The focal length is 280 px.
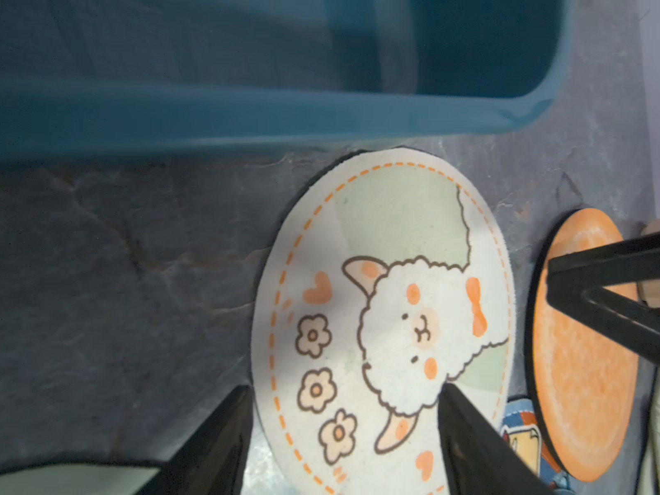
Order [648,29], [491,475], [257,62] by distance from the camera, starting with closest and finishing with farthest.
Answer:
[491,475], [257,62], [648,29]

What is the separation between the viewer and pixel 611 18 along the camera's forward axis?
0.943 feet

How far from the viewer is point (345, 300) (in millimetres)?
130

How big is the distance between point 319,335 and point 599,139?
33.3cm

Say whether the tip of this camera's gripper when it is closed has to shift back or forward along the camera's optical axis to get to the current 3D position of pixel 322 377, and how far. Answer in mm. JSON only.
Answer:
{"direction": "forward", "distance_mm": 28}

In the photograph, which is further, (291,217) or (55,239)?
(291,217)

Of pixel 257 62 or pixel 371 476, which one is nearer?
pixel 257 62

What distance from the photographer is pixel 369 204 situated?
0.14 metres

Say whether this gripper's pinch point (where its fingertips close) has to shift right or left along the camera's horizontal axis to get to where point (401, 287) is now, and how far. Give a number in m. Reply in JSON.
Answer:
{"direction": "right", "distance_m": 0.035}

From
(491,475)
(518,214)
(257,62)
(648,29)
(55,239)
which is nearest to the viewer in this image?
(491,475)

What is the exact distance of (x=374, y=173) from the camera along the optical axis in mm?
138

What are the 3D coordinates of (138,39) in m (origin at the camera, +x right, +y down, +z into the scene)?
(-0.065, -0.066, 0.095)

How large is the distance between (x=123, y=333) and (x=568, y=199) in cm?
31.2

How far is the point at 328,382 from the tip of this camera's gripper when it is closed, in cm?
3.1

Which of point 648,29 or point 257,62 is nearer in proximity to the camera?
point 257,62

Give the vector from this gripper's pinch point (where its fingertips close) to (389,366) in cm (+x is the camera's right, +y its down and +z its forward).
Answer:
(2.8, 0.7, 4.5)

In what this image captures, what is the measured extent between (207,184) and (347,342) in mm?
87

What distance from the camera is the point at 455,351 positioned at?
163 millimetres

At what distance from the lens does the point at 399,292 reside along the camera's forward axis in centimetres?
14.5

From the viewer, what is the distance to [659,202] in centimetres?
33.5

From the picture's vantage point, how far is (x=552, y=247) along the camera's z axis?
20.6cm

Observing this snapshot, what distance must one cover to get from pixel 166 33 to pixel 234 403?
119mm

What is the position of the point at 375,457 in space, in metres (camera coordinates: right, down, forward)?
(0.023, 0.096, 0.136)

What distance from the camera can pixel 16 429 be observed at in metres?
0.08

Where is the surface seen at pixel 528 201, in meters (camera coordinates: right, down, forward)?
(0.147, -0.032, 0.201)

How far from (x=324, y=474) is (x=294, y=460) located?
1.7 cm

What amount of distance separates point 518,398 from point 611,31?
37.2cm
